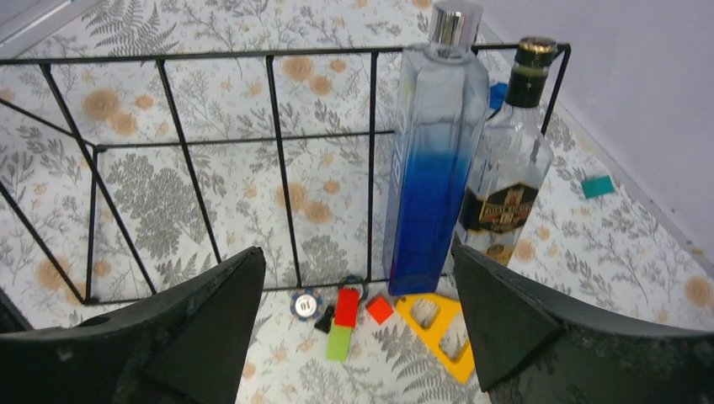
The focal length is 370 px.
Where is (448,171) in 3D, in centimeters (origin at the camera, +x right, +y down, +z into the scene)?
(7.6, -3.0, 31.4)

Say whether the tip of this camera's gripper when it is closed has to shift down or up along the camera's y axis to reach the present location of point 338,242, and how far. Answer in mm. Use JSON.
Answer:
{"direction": "down", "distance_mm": 30}

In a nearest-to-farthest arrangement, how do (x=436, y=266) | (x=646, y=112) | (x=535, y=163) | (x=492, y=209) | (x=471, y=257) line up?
(x=471, y=257) → (x=535, y=163) → (x=492, y=209) → (x=436, y=266) → (x=646, y=112)

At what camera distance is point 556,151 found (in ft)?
1.70

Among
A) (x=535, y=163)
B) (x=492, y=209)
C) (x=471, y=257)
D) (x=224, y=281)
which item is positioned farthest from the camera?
(x=492, y=209)

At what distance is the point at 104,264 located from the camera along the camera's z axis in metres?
0.45

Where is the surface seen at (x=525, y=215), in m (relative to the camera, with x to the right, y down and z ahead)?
(0.165, 0.009, 0.363)

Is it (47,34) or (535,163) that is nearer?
(535,163)

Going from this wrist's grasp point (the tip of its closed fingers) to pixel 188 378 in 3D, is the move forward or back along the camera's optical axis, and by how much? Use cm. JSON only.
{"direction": "back", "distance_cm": 6.5}

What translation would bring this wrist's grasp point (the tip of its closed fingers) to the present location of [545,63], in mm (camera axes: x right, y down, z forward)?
(147, -131, 136)

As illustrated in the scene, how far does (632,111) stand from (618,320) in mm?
499

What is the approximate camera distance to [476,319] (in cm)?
12.0

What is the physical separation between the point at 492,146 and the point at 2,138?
1.945 ft

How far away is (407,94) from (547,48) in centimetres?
11.4

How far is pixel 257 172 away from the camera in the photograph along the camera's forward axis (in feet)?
1.58

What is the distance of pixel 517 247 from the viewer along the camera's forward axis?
0.49 m

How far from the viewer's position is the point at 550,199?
0.51 metres

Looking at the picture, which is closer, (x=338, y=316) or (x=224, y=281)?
(x=224, y=281)

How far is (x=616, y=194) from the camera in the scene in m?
0.52

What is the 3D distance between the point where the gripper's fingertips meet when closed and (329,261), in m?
0.33

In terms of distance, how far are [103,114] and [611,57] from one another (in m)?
0.64

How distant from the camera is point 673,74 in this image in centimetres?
38.6

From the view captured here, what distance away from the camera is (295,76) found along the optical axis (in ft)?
1.65

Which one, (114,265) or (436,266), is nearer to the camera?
(436,266)

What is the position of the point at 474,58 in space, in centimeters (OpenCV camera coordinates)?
(8.2, -10.7, 26.2)

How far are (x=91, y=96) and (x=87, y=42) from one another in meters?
0.08
